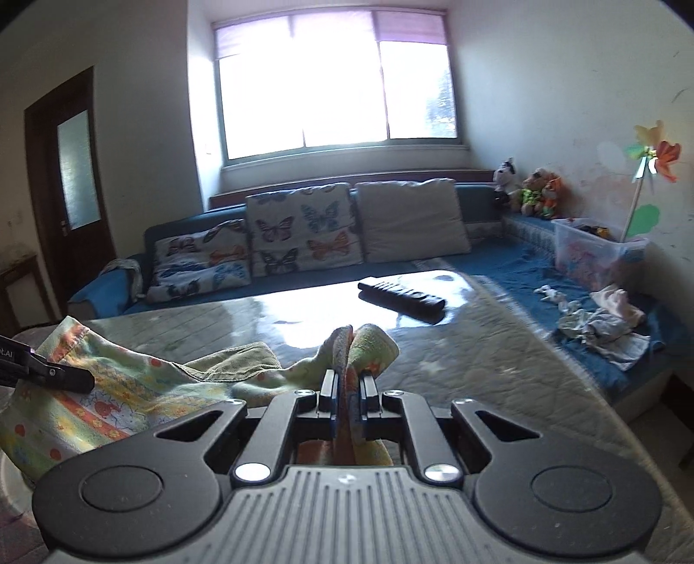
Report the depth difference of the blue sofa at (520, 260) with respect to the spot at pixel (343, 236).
-0.27m, approximately.
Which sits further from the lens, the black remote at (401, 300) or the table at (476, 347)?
The black remote is more distant.
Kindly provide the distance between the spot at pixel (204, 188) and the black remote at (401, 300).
Straight line: 1.87m.
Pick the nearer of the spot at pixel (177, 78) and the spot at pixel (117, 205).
The spot at pixel (177, 78) sits closer.
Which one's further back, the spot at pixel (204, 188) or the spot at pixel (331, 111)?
The spot at pixel (331, 111), it's more distant.
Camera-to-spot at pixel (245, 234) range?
1.74m from the camera.
